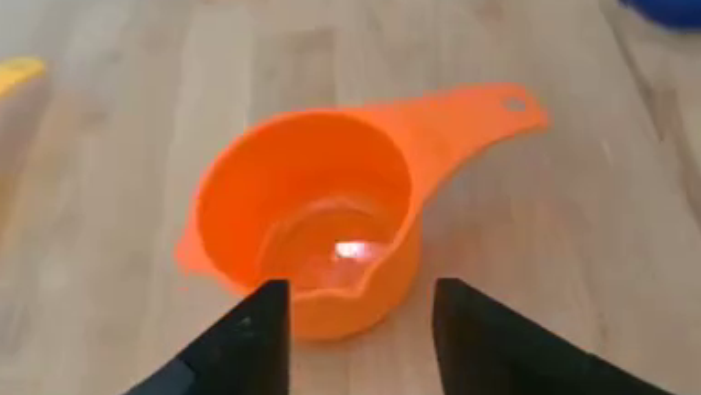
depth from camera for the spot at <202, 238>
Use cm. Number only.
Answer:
21.5
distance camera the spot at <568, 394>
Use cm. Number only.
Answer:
6.6
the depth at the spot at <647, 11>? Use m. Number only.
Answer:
0.298
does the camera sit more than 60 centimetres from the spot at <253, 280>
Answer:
no
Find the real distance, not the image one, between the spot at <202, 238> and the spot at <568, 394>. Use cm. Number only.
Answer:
16.9
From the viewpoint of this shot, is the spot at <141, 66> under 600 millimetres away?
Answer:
yes
